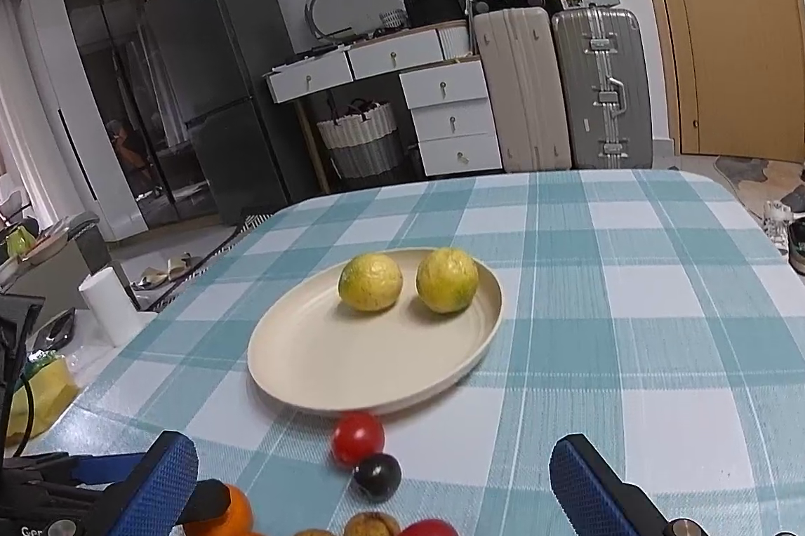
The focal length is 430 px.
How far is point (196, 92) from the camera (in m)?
1.866
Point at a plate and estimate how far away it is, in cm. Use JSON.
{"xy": [320, 355], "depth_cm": 33.0}
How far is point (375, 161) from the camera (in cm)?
183.2
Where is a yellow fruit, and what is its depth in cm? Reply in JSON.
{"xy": [449, 273], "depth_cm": 30.2}
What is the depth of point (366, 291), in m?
0.335
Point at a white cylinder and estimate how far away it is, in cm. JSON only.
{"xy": [102, 288], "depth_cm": 61.3}
